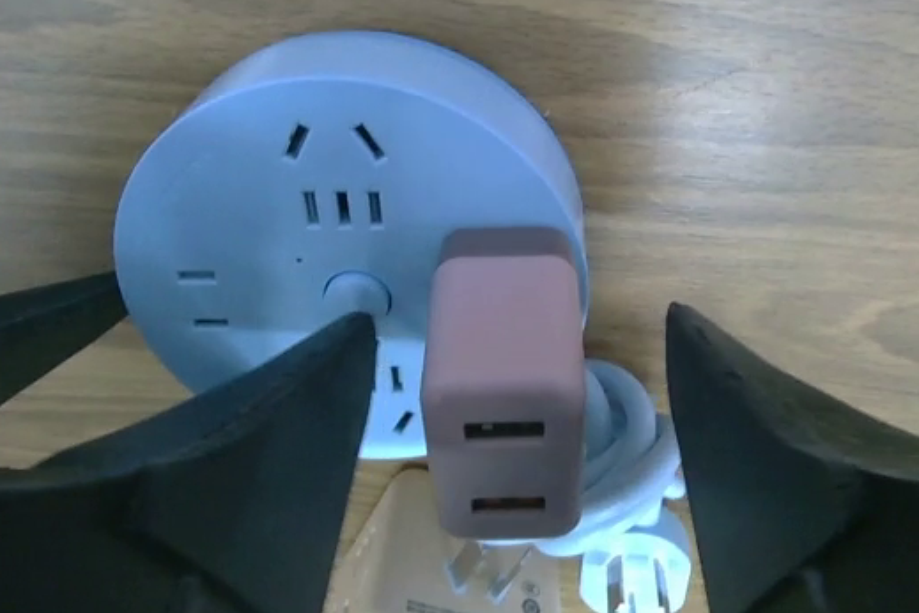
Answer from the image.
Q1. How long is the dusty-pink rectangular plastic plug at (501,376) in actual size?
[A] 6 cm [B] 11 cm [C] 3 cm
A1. A

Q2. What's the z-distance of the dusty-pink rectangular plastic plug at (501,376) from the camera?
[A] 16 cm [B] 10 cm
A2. B

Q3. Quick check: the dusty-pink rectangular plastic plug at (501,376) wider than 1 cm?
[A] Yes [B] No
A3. A

